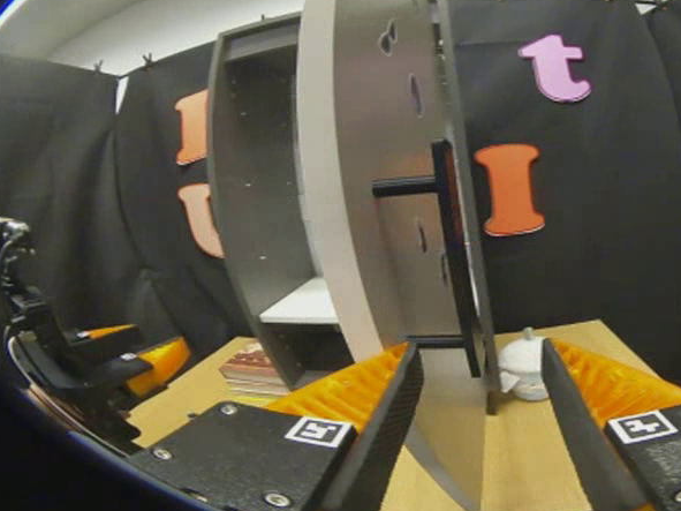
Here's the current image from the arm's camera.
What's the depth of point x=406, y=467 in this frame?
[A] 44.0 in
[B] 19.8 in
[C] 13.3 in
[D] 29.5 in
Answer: B
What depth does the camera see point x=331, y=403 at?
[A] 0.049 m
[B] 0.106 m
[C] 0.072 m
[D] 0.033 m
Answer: B
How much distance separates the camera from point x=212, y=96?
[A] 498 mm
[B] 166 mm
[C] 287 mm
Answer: A
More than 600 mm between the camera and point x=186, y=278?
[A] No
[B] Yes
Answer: B
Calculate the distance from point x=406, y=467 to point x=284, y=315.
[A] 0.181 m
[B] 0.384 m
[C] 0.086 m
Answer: B
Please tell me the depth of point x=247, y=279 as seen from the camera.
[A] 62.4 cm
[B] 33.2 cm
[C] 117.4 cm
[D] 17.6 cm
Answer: A
